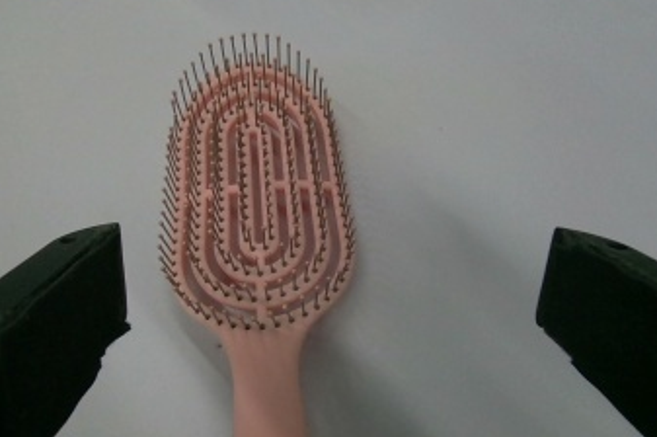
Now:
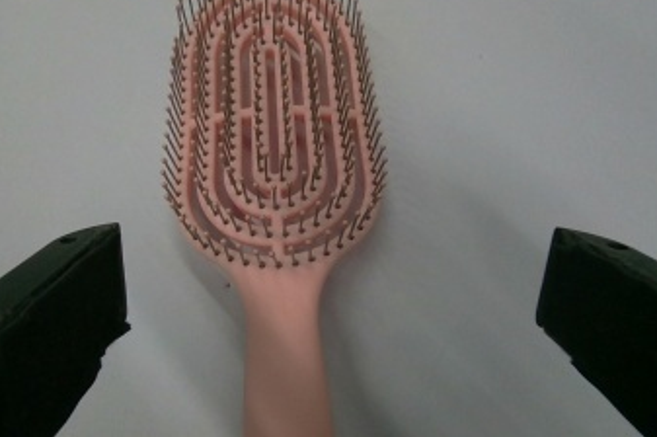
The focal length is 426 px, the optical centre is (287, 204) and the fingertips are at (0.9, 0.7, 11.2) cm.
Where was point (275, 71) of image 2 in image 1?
[258, 150]
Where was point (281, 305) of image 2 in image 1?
[265, 362]
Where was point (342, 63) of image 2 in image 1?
[317, 141]
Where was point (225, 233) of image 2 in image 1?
[214, 298]
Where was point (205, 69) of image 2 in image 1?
[197, 150]
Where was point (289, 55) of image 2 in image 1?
[270, 136]
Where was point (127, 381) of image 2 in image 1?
out of view
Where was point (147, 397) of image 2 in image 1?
out of view
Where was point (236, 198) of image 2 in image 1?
[225, 266]
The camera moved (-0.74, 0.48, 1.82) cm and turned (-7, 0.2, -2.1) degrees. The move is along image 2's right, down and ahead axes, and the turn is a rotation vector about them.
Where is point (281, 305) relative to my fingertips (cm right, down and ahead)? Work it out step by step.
Match in image 1: (265, 362)
Lens distortion: small
Without the rotation = (265, 362) rotated by (7, -0.2, 2.1) degrees = (260, 304)
Shift in x = 260 - 281 = -21 px
Pixels from centre = 260 - 287 = -27 px
Depth = (focal length * move right - pixels from centre * move ahead) / shift = (426 * (-0.74) - (-27) * 1.82) / (-21) = (-315.24 - (-49.14)) / (-21) = -266.1 / (-21) = 12.7 cm
Right of the camera = (x - centre x) * depth / focal length = (281 - 287) * 12.7 / 426 = -0.2 cm
Down from the camera = (y - centre y) * depth / focal length = (305 - 204) * 12.7 / 426 = 3.0 cm
Offset = (right, down, depth) - fingertips = (-0.2, 3.0, 12.7) - (0.9, 0.7, 11.2) = (-1.1, 2.3, 1.5) cm
Between the fingers? no
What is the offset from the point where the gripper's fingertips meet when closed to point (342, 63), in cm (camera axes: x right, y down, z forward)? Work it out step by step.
Match in image 1: (317, 141)
Lens distortion: small
Without the rotation = (317, 141) rotated by (7, -0.2, 2.1) degrees = (320, 88)
Shift in y = 88 - 63 = 25 px
Pixels from centre = 88 - 204 = -116 px
Depth = (focal length * move down - pixels from centre * move ahead) / shift = (426 * 0.48 - (-116) * 1.82) / 25 = (204.48 - (-211.12)) / 25 = 415.6 / 25 = 16.6 cm
Right of the camera = (x - centre x) * depth / focal length = (342 - 287) * 16.6 / 426 = 2.1 cm
Down from the camera = (y - centre y) * depth / focal length = (63 - 204) * 16.6 / 426 = -5.5 cm
Offset = (right, down, depth) - fingertips = (2.1, -5.5, 16.6) - (0.9, 0.7, 11.2) = (1.2, -6.2, 5.4) cm
Between the fingers? no
